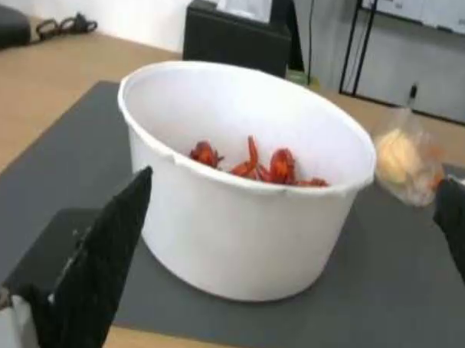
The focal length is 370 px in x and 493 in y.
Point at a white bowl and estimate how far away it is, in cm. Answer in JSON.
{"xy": [245, 240], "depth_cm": 25.9}
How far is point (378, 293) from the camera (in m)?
0.344
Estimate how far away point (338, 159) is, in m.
0.379
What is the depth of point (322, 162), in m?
0.396
